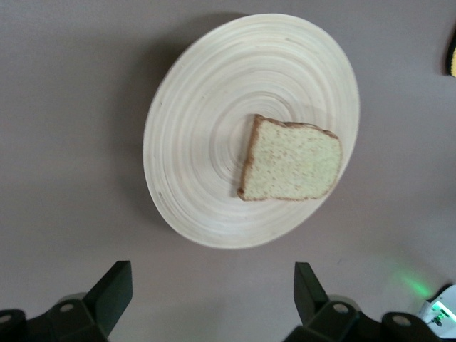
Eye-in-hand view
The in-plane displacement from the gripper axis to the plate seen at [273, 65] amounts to 2.5 inches to the right and 7.0 inches up.
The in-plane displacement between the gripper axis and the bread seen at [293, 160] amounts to 3.9 inches to the right and 2.4 inches up.
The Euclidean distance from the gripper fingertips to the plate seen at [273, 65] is 10.5 inches.
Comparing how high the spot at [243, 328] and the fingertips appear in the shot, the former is lower.
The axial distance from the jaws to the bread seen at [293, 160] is 9.1 inches.
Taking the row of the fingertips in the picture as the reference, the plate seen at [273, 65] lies above it.
